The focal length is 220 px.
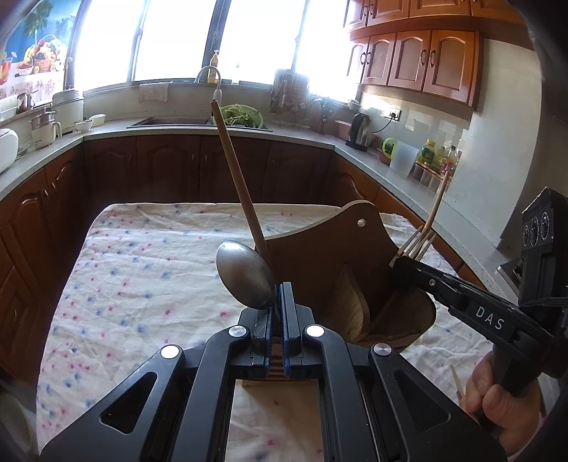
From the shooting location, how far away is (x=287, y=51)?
130.7cm

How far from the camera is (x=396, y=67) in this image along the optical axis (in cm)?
84.2

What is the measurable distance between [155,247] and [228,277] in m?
0.29

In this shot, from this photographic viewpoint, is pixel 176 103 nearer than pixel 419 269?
No

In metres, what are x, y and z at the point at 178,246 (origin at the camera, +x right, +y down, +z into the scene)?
(-0.154, 0.022, 0.336)

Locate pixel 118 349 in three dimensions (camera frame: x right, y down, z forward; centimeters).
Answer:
(-17.6, 13.2, 17.6)

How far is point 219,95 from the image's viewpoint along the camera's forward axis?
1.20 m

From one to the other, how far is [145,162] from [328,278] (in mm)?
1144

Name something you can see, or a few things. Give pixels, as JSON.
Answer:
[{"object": "wooden holder", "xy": [359, 281]}]

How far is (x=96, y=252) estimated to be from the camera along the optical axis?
0.919ft

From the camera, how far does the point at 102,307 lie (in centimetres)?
21.1

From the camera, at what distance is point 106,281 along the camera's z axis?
24.5cm

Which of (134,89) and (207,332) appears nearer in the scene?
(207,332)

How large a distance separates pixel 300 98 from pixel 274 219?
3.978ft

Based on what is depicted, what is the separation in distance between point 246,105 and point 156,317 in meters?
1.53

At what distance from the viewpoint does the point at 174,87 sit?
1.18 m

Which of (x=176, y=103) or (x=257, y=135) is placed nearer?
(x=257, y=135)

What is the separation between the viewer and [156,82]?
3.643 feet
